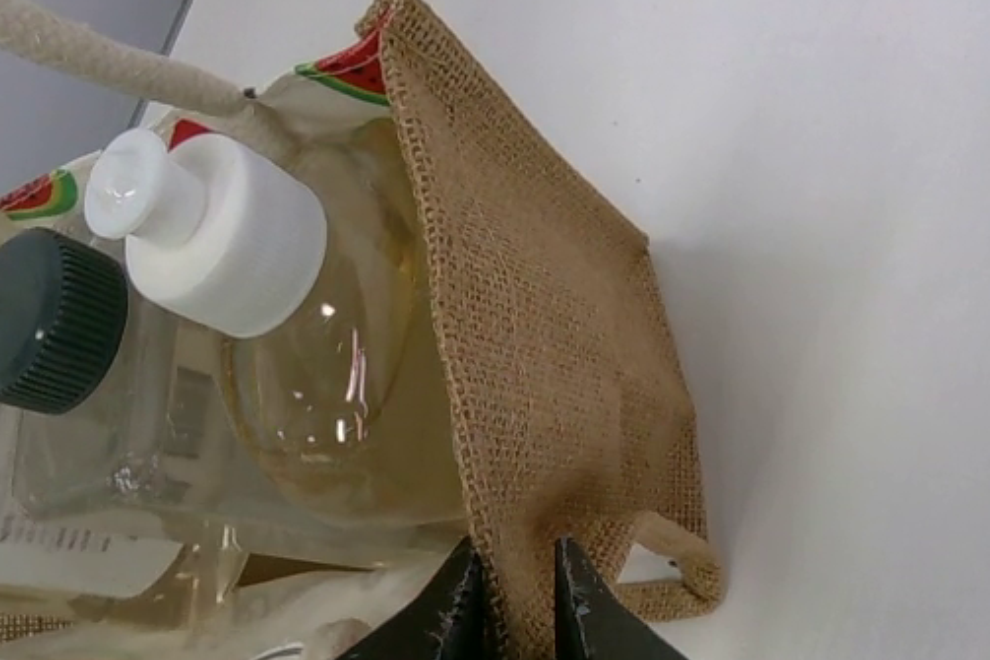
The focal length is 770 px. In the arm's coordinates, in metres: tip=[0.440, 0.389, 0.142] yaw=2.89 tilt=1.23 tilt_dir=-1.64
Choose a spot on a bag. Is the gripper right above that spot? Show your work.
Bag: at (571, 406)
Where the gripper would land: (686, 610)
Offset right in the picture ~ 0.007 m, ignoring height (the point only appears left of the landing spot because of the viewpoint)
Offset up in the picture ~ 0.032 m
Picture right, in the arm's axes = (cos(yaw), sin(yaw)) = (cos(2.89), sin(2.89)) = (-0.969, 0.249)
Picture up, in the arm's axes = (-sin(yaw), cos(yaw)) = (-0.249, -0.969)
Move = offset right * picture right + offset up * picture up = 0.007 * (-0.969, 0.249) + 0.032 * (-0.249, -0.969) = (-0.015, -0.029) m
Goal = tip + move = (0.440, 0.389) + (-0.015, -0.029) = (0.425, 0.360) m
Distance to move = sqrt((-0.015)**2 + (-0.029)**2) = 0.033 m
Lined up (within 0.02 m)? 0.033 >= 0.02, so no
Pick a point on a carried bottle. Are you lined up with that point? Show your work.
Carried bottle: at (306, 274)
Where the gripper would land: (686, 610)
Offset right in the picture ~ -0.018 m
Offset up in the picture ~ 0.042 m
Picture right, in the arm's axes = (cos(yaw), sin(yaw)) = (cos(2.89), sin(2.89)) = (-0.969, 0.249)
Picture up, in the arm's axes = (-sin(yaw), cos(yaw)) = (-0.249, -0.969)
Move = offset right * picture right + offset up * picture up = -0.018 * (-0.969, 0.249) + 0.042 * (-0.249, -0.969) = (0.007, -0.045) m
Goal = tip + move = (0.440, 0.389) + (0.007, -0.045) = (0.447, 0.344) m
Distance to move = sqrt(0.007**2 + (-0.045)**2) = 0.046 m
Lined up (within 0.02 m)? 0.046 >= 0.02, so no
